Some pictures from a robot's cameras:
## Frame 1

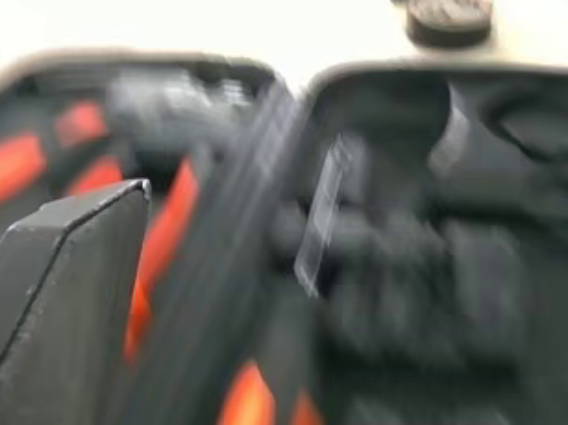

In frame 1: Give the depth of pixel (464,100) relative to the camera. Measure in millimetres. The depth is 310 millimeters.
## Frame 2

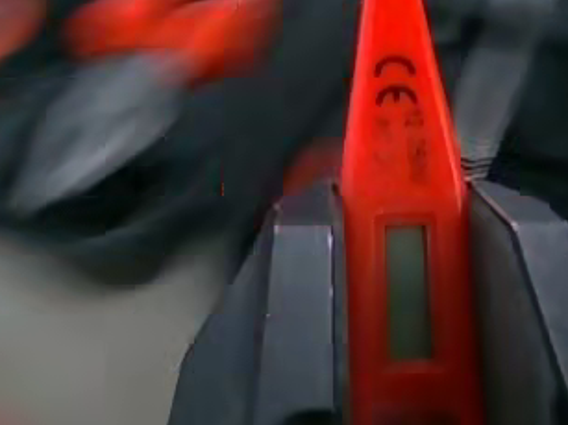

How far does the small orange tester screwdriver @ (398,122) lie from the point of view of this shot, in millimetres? Approximately 94 millimeters.
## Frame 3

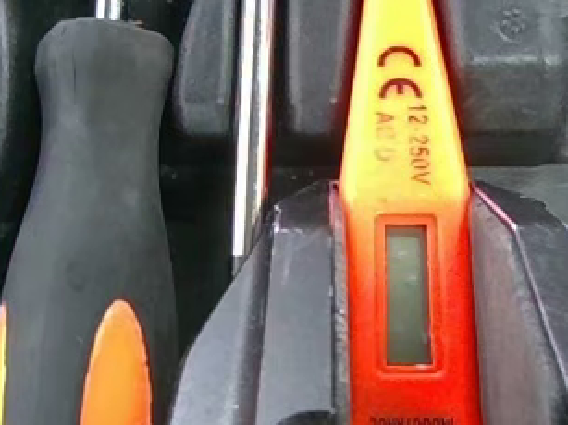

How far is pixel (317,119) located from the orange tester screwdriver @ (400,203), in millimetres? I get 22 millimeters.
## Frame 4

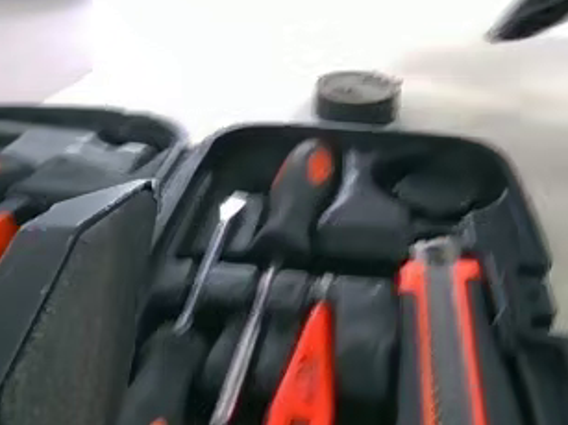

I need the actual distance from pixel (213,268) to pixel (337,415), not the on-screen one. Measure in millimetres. It's about 75 millimeters.
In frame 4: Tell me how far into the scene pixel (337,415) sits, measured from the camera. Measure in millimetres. Roughly 215 millimeters.
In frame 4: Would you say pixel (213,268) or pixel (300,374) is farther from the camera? Pixel (213,268) sits farther back.
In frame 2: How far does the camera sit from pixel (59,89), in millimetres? Roughly 202 millimeters from the viewpoint.
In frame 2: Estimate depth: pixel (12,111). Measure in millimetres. Somewhere near 199 millimeters.
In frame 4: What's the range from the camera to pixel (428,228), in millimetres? That's 292 millimeters.
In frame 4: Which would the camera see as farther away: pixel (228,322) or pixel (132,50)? My answer is pixel (132,50).
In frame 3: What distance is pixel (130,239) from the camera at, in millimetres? That's 100 millimeters.
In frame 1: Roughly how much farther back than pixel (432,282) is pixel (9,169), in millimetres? Roughly 61 millimeters.
